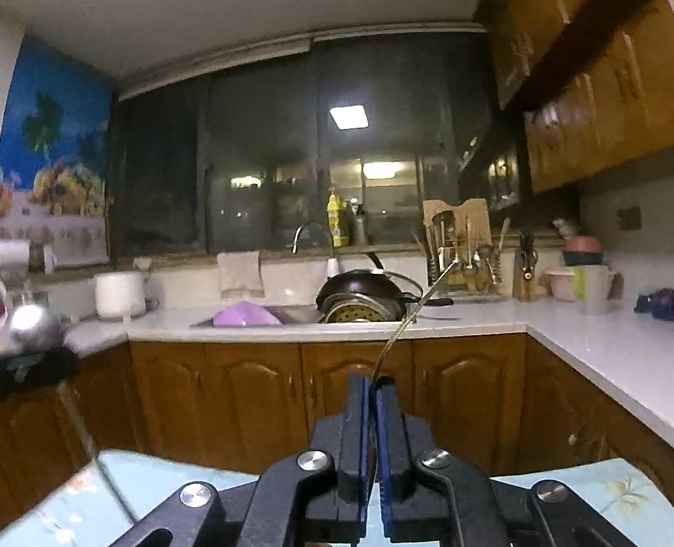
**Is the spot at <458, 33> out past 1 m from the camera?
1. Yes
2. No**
1. Yes

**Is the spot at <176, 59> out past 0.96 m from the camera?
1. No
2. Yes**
2. Yes

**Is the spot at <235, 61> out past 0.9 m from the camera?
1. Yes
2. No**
1. Yes

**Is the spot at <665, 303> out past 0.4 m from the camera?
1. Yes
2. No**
1. Yes

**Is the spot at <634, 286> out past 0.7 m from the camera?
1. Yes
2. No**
1. Yes

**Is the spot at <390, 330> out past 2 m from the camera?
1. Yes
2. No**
2. No

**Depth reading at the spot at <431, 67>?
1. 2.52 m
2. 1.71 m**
2. 1.71 m

